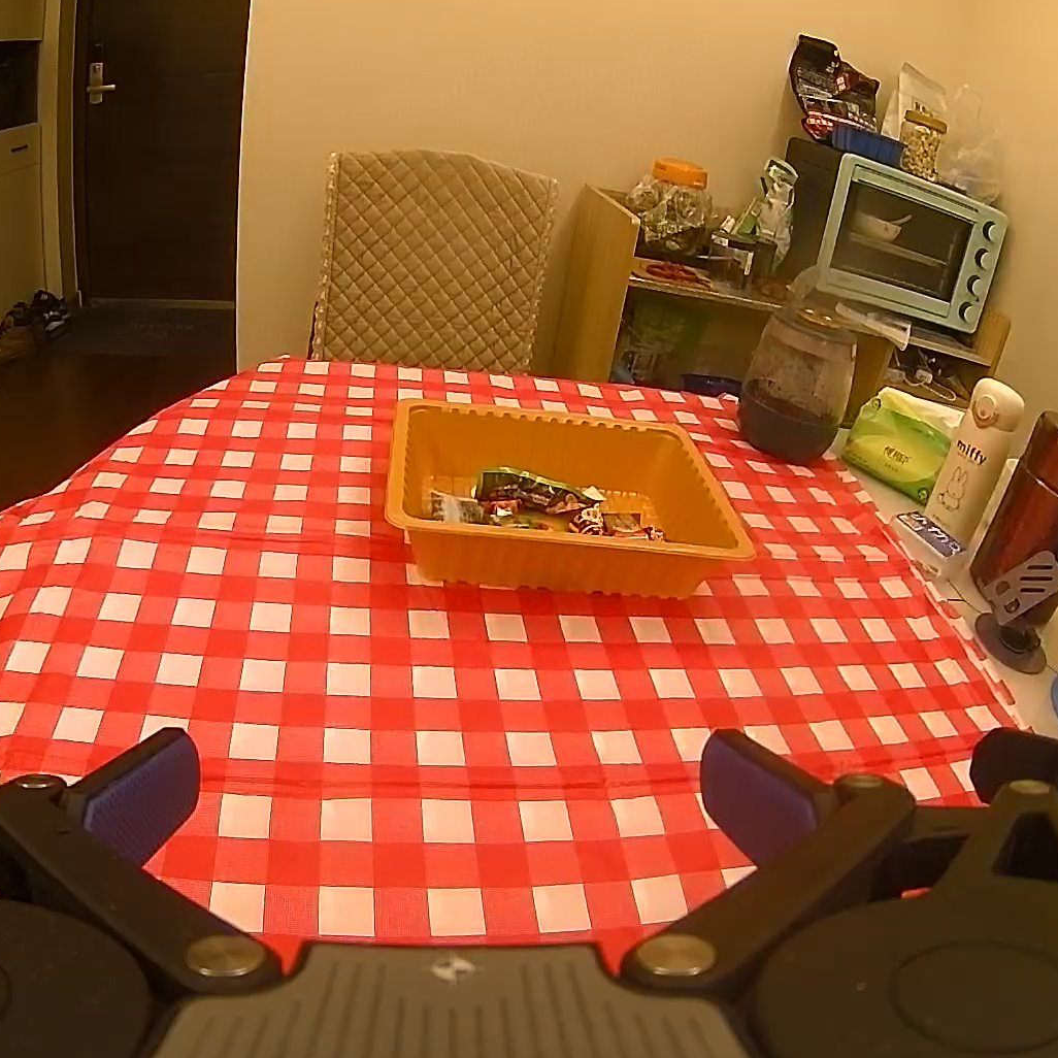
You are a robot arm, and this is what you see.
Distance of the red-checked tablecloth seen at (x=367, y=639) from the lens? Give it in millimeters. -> 533mm
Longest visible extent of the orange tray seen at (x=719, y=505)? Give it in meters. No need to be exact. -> 0.29m
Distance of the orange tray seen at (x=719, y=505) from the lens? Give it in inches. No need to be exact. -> 24in
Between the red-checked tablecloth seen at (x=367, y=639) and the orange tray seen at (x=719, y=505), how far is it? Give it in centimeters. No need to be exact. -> 31cm
